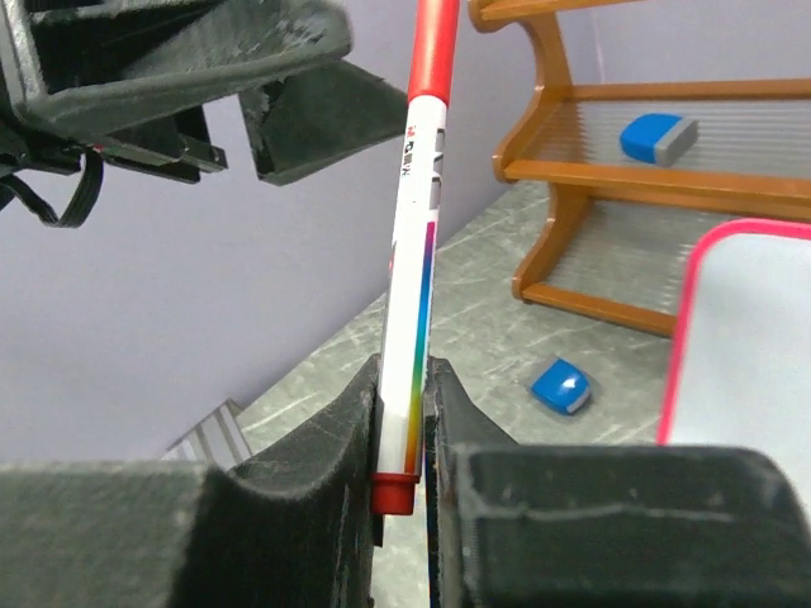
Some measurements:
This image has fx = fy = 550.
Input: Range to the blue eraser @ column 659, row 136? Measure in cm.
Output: I'd say 45.0 centimetres.
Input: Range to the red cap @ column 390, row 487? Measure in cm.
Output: I'd say 10.6 centimetres.
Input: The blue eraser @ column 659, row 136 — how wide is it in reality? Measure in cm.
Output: Approximately 5.6 centimetres.
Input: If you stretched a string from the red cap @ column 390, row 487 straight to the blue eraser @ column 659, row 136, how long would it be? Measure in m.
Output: About 0.431 metres, straight-line.
